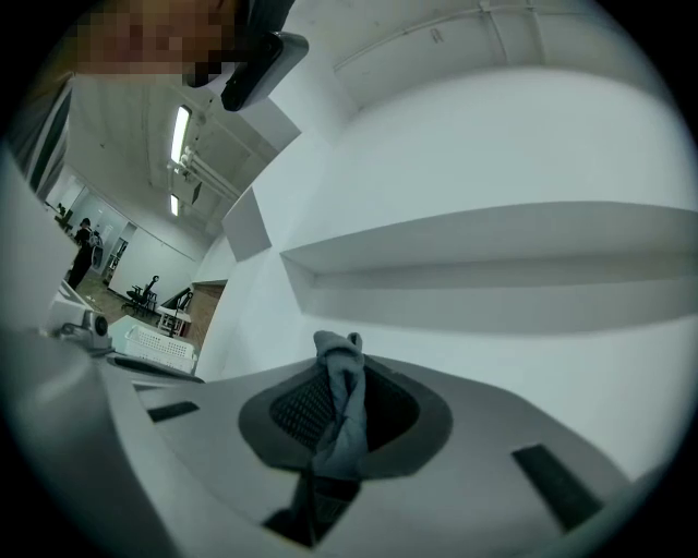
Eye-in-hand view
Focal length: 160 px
Query: Compare the twisted grey strip @ [340, 403] with the ledge @ [492, 245]: which one is closer to the camera?
Result: twisted grey strip
Query: What distance separates the spot at [199, 240] from the spot at [416, 288]? Answer in millimeters. Digits only.
Result: 5608
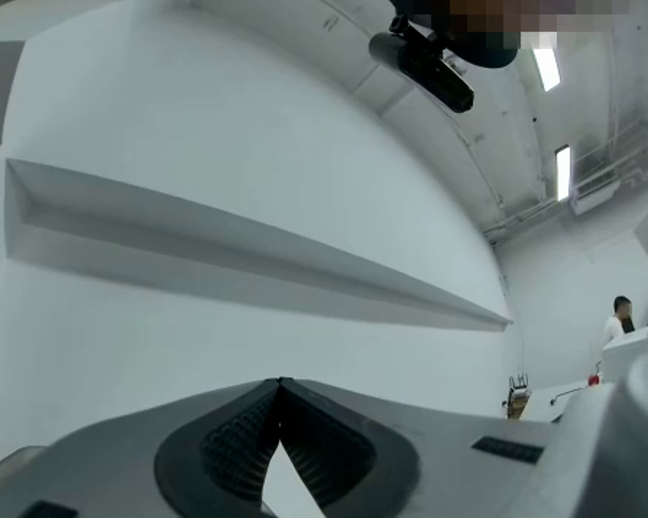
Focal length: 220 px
Query: Compare the spot at [434, 394] with the ledge @ [243, 248]: which one is closer to the camera?
Result: ledge @ [243, 248]
Query: What distance separates the ledge @ [243, 248] from the spot at [434, 394]? Answer in millimeters. Digits only.
Result: 1155
